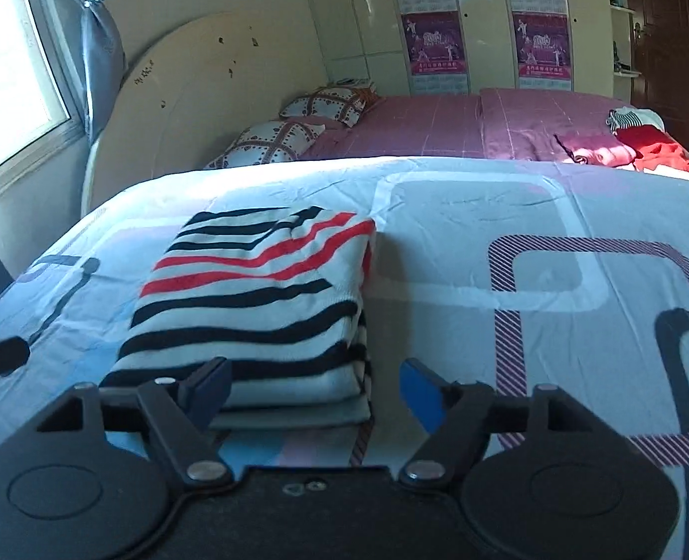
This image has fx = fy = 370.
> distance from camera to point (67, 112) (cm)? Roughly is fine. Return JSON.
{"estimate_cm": 84}
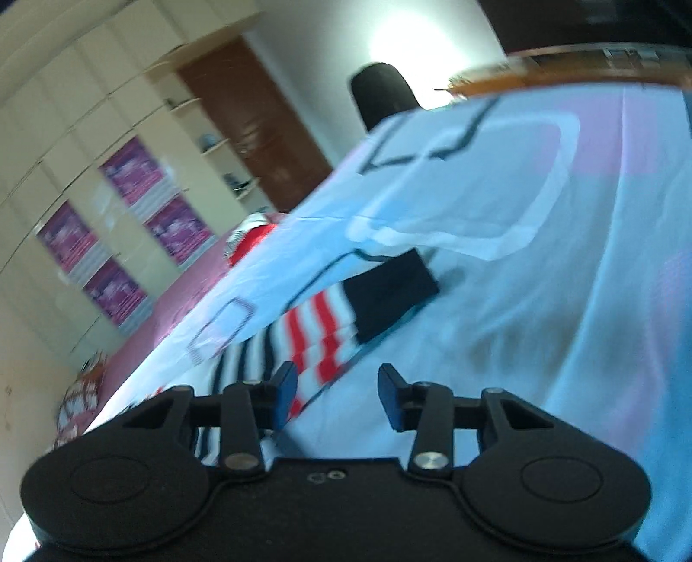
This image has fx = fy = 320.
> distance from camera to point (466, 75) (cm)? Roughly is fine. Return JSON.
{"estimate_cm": 148}
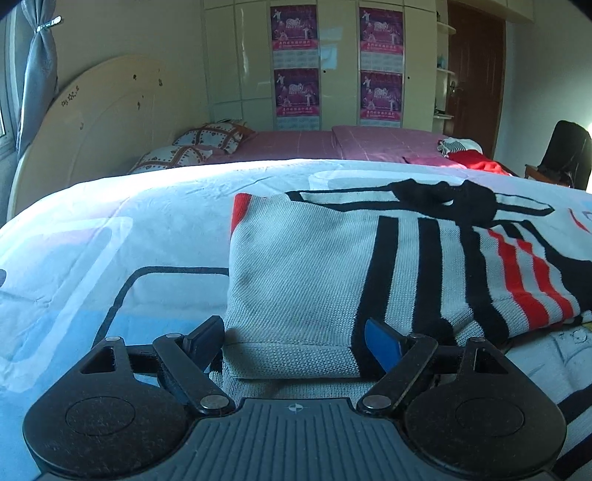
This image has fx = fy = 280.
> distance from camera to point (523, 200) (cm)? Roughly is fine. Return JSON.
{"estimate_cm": 28}
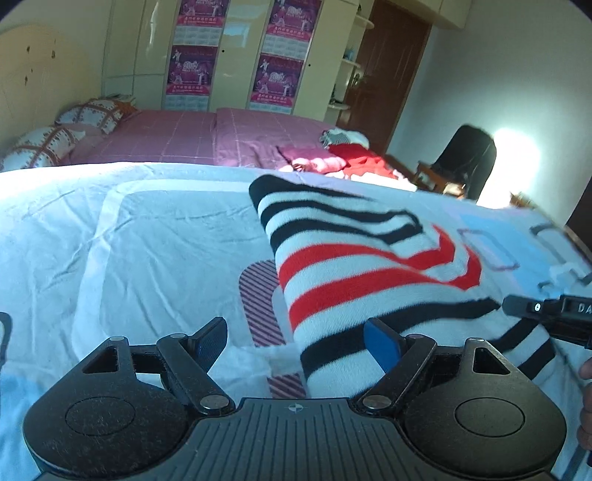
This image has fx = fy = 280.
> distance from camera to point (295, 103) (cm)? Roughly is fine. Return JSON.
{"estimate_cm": 229}
